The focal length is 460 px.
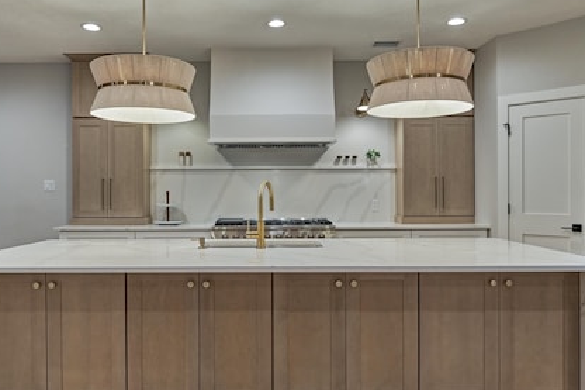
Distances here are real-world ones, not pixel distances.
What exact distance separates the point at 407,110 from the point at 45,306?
2115 mm

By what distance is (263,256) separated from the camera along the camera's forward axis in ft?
7.30

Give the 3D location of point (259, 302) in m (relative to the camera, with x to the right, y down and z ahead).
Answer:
(-0.16, 0.50, 2.17)

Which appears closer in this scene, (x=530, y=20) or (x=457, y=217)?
(x=530, y=20)

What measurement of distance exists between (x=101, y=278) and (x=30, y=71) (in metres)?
3.65

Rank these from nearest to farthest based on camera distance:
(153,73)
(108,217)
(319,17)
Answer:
(153,73) < (319,17) < (108,217)

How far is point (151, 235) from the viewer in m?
4.36

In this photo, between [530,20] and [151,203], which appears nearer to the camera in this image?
[530,20]

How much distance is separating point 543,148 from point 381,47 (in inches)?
66.1

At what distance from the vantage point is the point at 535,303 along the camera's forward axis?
7.24ft

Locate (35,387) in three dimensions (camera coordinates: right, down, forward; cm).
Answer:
(-121, 91, 213)

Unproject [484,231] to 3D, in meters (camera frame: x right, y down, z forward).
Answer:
(1.78, 0.34, 4.41)

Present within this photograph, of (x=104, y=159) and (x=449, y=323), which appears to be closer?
(x=449, y=323)

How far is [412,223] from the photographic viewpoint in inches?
183

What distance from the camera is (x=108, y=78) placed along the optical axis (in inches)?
84.8

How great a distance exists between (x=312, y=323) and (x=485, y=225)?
280cm

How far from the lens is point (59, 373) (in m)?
2.13

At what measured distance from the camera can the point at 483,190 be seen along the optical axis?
4.52 m

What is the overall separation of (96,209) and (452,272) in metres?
3.63

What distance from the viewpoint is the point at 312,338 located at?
2.18 metres

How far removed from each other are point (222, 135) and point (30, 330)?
100 inches

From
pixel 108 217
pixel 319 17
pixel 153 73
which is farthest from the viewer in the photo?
pixel 108 217

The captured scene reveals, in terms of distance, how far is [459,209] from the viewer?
4655 mm
